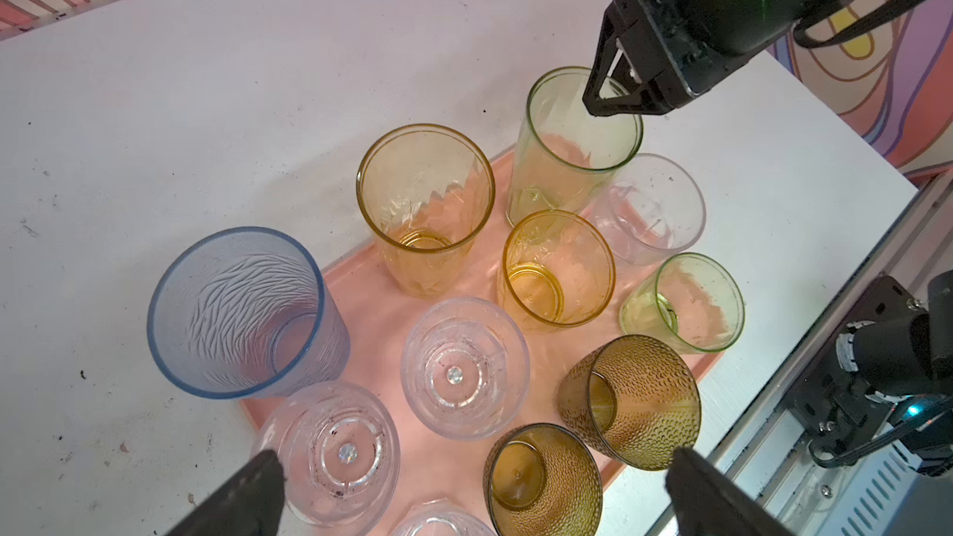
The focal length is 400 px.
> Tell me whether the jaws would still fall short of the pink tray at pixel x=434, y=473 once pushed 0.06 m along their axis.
yep
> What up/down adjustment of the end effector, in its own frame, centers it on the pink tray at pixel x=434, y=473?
down: 0.194 m
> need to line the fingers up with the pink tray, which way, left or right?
left
